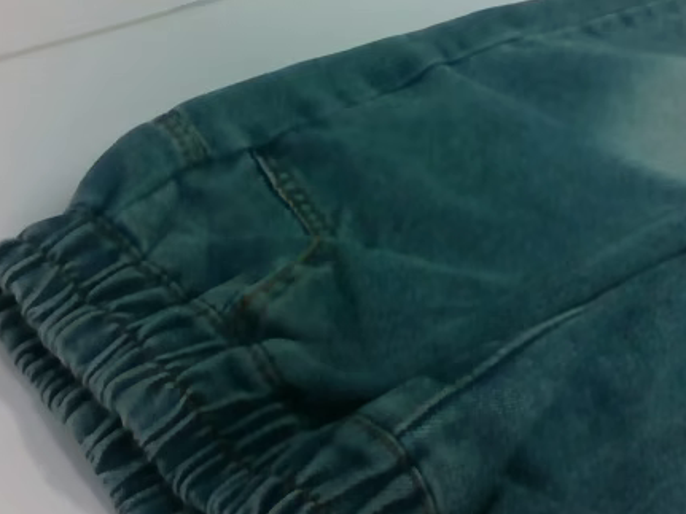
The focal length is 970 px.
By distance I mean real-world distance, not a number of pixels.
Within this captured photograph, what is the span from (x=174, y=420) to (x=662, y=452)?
0.136 m

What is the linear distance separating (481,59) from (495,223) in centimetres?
11.4

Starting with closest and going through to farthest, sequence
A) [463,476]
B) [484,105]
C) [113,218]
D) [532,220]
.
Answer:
[463,476] < [113,218] < [532,220] < [484,105]

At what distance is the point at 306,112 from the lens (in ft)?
1.251

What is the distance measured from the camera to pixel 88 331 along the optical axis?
0.889 feet

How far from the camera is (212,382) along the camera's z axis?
26.1cm

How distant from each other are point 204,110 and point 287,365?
0.408ft

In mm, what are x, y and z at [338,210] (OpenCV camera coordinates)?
(-2, -16, 345)

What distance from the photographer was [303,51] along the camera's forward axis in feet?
1.446

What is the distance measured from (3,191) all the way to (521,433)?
193 millimetres

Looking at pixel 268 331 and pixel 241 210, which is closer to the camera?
pixel 268 331

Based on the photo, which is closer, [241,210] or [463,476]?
[463,476]

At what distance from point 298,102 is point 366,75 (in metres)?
0.040

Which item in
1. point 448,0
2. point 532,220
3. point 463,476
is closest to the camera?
point 463,476

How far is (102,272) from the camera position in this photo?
28.8cm

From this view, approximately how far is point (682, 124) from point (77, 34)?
267 millimetres

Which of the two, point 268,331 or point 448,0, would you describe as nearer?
point 268,331

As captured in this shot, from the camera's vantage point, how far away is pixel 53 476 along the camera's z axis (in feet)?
0.835

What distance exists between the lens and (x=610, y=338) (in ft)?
0.998

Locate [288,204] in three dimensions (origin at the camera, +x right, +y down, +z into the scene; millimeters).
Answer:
(-19, -19, 342)

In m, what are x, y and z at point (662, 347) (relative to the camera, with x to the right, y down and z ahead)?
(0.098, 0.028, 0.305)

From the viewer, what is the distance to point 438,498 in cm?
24.7

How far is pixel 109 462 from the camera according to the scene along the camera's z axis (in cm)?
25.1
